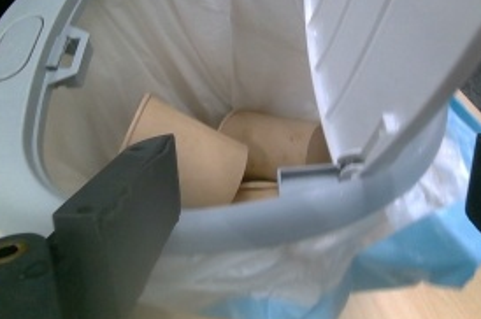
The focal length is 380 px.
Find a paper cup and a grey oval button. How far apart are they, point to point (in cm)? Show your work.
Paper cup: pixel (285, 141), depth ≈ 30.4 cm
Grey oval button: pixel (16, 44), depth ≈ 17.3 cm
Offset in the image plane ≈ 13.1 cm
Depth offset = 30.4 − 17.3 = 13.1 cm
Distance = √(offset in the image plane² + depth offset²) = √(13.1² + 13.1²) = 18.5 cm
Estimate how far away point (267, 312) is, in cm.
16.0
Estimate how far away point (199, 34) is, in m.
0.274
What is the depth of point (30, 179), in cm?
13.4
